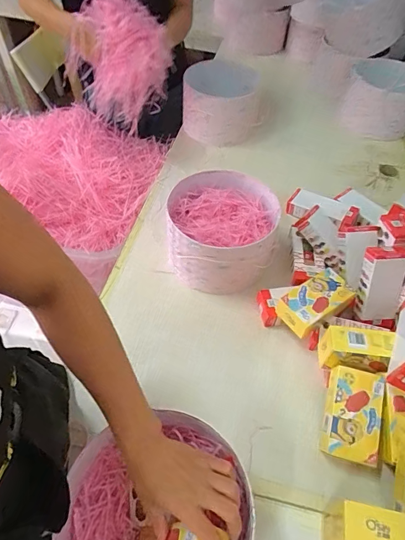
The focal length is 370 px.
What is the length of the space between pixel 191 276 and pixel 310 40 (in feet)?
4.159

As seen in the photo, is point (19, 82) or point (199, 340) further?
point (19, 82)

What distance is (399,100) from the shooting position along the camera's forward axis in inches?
42.18

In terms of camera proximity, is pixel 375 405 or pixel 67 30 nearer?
pixel 375 405

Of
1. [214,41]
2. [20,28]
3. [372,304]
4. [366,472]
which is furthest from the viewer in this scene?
[20,28]

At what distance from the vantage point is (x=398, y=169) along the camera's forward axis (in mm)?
1102

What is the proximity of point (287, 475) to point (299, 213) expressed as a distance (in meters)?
0.621

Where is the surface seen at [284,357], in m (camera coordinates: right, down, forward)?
(0.153, 0.163, 0.703)

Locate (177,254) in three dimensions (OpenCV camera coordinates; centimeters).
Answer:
(-4.9, -3.0, 73.0)

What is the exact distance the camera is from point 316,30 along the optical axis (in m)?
1.385

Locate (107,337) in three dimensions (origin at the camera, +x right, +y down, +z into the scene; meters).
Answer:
(-0.104, 0.074, 0.409)

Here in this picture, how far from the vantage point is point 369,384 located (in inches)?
22.94

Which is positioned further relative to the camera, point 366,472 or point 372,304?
point 372,304

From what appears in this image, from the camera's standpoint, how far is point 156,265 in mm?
819

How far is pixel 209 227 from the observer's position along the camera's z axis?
77.2 cm

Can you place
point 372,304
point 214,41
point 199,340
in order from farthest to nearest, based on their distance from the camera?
1. point 214,41
2. point 372,304
3. point 199,340

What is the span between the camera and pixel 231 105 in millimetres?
1066

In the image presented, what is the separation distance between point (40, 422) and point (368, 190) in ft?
3.086

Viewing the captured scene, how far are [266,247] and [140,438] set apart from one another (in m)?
0.411

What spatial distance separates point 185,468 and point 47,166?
3.090 feet

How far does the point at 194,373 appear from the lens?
67.8 cm

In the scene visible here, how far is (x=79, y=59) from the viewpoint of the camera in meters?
0.962

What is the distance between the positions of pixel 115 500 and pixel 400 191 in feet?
3.192
